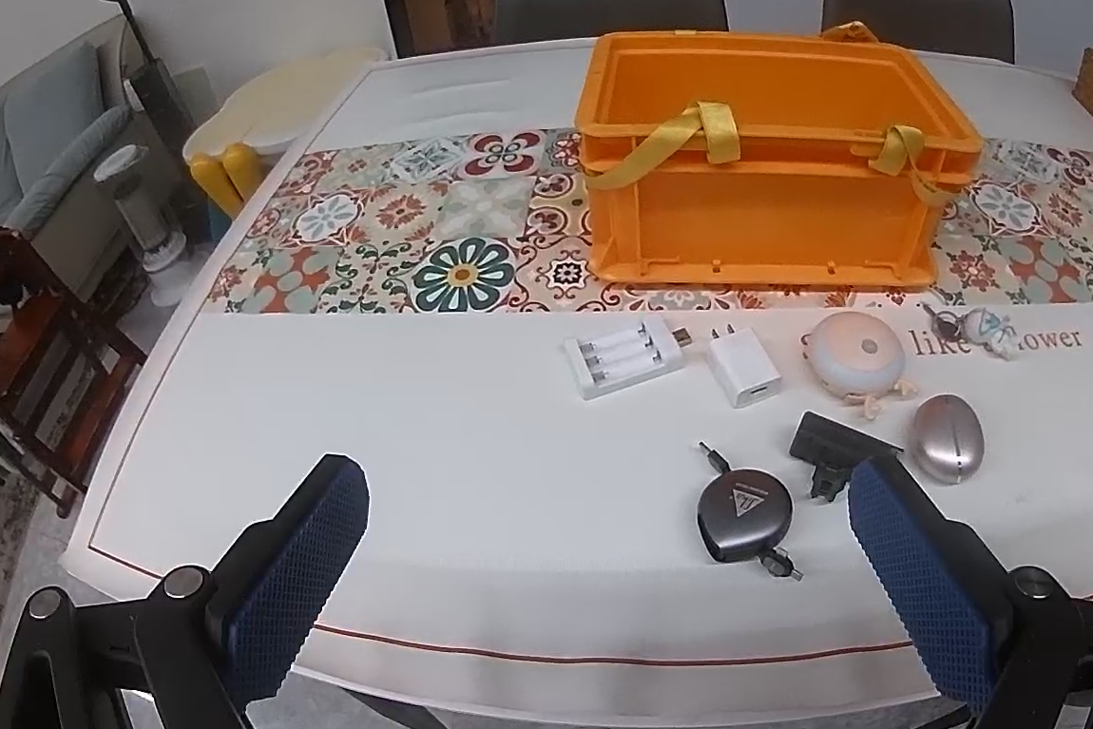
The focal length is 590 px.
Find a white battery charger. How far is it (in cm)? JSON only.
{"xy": [625, 357], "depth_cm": 41.7}
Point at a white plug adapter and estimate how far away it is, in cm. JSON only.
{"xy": [744, 372], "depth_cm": 38.1}
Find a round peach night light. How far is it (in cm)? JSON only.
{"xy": [858, 353], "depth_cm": 37.0}
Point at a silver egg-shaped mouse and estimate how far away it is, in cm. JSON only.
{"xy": [949, 438], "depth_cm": 31.9}
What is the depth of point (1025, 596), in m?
0.061
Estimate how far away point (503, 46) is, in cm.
89.2
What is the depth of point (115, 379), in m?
1.176
